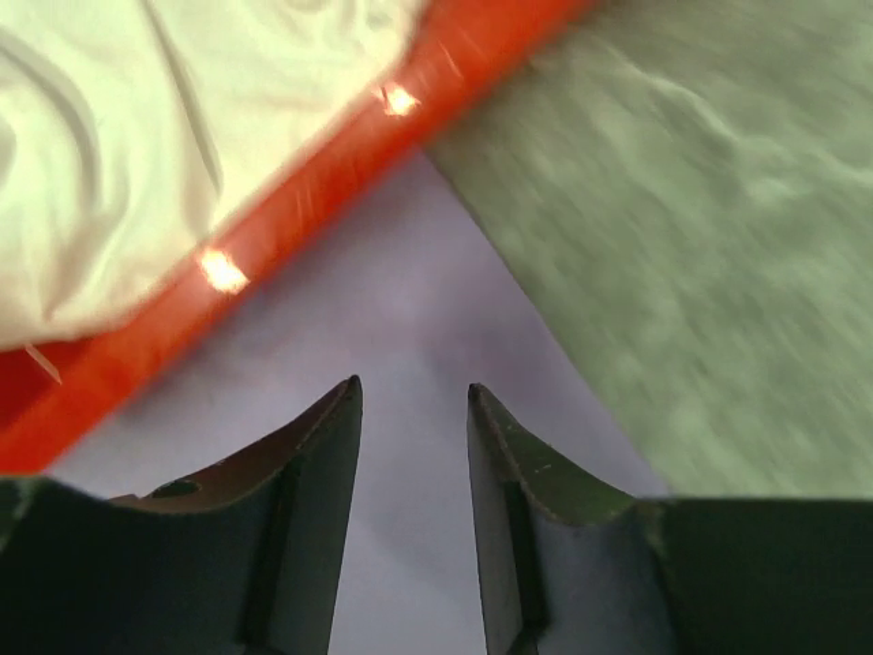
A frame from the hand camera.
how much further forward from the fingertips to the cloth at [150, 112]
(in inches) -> 2.9
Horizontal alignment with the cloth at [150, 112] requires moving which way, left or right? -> left
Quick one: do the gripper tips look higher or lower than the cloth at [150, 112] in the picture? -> lower
